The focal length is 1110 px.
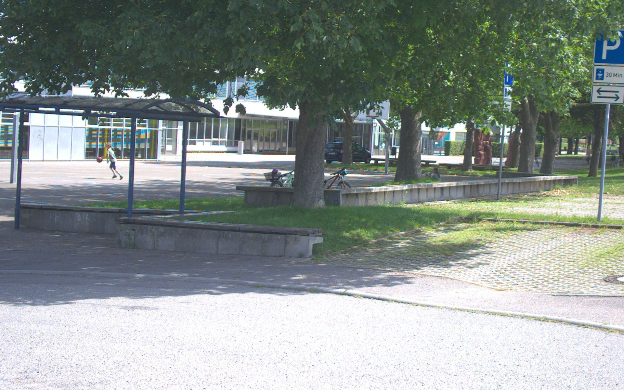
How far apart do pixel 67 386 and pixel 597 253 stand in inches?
405

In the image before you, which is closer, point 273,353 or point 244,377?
point 244,377

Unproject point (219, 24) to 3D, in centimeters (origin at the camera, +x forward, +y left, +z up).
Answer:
(1468, 120, 219)

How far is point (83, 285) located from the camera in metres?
14.1

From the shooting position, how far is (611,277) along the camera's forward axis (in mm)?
14369

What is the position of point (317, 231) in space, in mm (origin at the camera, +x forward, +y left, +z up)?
(16110, -111, -583)

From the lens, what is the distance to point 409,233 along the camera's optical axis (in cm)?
1841

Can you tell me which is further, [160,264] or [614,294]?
[160,264]

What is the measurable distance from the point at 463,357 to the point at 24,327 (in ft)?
14.1

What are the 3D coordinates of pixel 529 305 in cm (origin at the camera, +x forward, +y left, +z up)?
(1231, -243, -126)

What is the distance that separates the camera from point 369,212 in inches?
755

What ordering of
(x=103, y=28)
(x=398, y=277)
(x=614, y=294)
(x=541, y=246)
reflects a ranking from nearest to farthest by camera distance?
(x=614, y=294), (x=398, y=277), (x=103, y=28), (x=541, y=246)

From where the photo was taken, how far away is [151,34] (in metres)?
14.8

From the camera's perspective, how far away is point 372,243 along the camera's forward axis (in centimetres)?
1725

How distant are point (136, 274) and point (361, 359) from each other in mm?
6501

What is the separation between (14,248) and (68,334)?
792cm

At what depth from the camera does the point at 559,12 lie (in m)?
16.3

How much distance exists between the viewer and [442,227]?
19260mm

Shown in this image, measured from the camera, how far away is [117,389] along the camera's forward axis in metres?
7.78

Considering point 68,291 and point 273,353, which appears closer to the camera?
point 273,353

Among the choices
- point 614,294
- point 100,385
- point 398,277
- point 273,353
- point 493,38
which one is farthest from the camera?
point 493,38

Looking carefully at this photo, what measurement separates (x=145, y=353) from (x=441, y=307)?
154 inches

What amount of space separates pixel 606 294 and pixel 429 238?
5.39 metres
